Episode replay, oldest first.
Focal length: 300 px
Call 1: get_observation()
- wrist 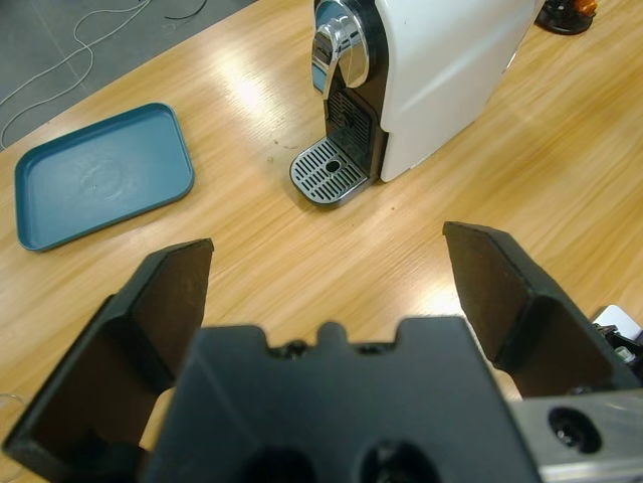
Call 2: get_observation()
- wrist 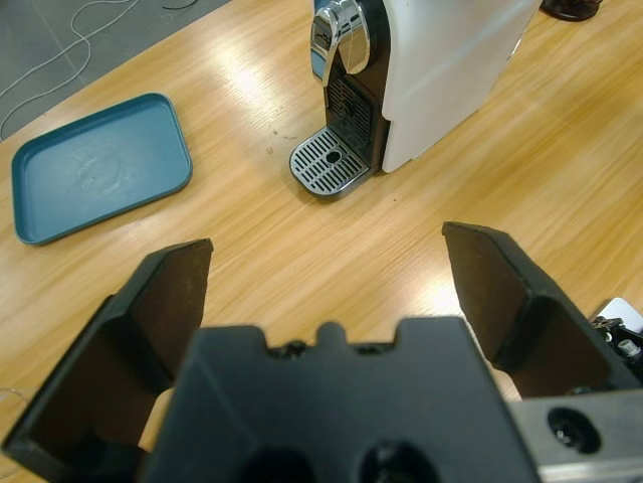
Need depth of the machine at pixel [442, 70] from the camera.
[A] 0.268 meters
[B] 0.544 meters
A
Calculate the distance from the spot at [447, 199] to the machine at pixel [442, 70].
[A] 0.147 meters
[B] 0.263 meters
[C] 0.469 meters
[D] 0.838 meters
A
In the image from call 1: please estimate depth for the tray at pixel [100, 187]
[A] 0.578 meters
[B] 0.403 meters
B
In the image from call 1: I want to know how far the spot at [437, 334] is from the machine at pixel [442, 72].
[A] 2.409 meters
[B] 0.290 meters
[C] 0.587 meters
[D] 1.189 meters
B
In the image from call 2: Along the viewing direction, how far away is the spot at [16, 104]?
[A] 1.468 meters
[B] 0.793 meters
A
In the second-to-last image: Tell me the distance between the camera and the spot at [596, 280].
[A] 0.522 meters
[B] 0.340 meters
B
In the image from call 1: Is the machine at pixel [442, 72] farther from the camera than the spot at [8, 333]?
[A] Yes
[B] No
B
